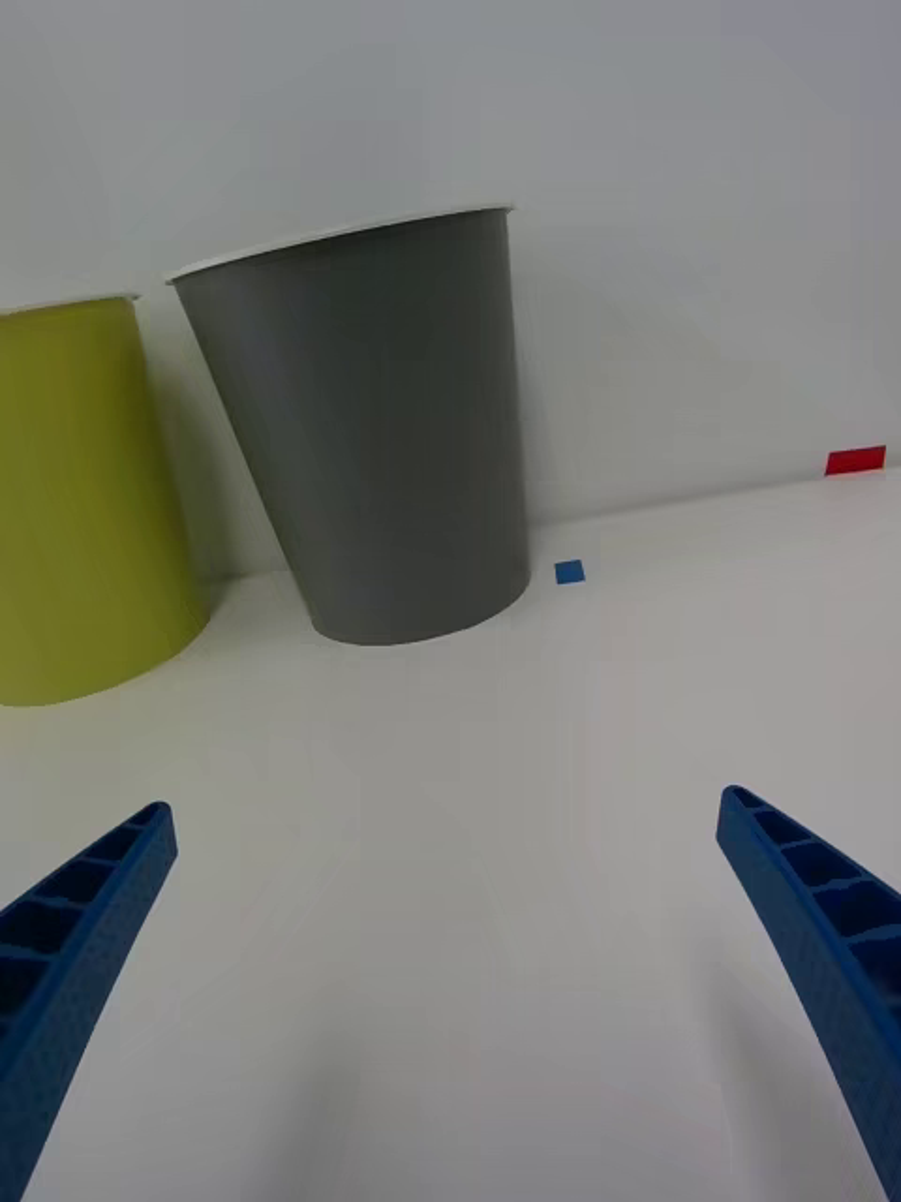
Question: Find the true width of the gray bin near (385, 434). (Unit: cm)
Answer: 16.9

